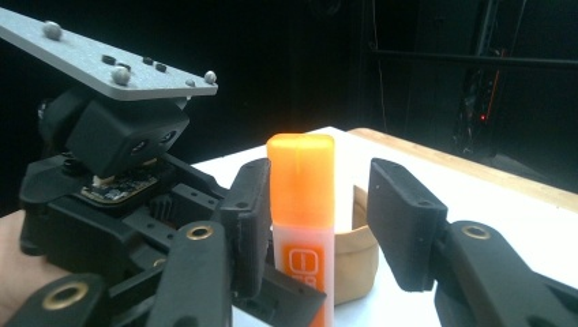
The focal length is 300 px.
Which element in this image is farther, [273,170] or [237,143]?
[237,143]

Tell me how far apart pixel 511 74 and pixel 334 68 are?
115.5cm

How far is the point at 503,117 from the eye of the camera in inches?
71.96

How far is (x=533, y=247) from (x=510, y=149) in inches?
75.11

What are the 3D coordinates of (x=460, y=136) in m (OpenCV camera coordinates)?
(1.046, -0.162, 1.807)

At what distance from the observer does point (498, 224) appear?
0.320m

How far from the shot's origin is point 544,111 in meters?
1.575

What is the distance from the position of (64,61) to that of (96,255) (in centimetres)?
7.0

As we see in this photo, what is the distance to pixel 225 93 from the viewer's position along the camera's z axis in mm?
1078

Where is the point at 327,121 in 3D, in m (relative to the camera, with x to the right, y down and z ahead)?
(0.189, -0.204, 1.460)

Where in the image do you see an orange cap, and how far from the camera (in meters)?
[301, 177], 0.112 meters

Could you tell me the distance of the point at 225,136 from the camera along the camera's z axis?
112.9 centimetres

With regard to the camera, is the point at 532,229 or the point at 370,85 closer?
the point at 532,229

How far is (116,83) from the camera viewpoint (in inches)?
4.14

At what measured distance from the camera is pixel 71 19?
74.1 centimetres

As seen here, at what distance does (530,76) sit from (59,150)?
6.996 ft

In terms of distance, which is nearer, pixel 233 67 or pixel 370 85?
pixel 233 67

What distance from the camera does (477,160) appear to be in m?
1.931
